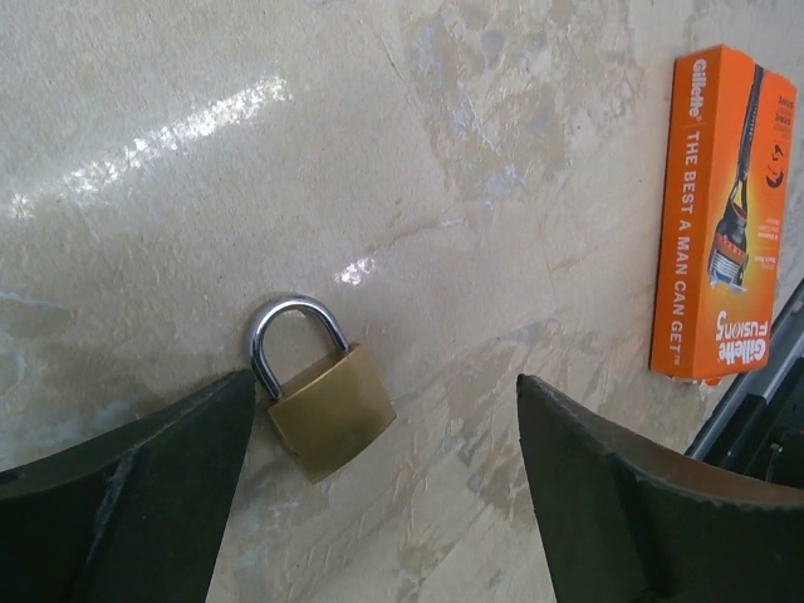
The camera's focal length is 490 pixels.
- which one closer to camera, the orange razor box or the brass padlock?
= brass padlock
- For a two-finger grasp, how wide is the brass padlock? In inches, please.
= 1.3
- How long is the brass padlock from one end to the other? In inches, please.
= 2.2
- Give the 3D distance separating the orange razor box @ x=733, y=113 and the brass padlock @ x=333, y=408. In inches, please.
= 10.3
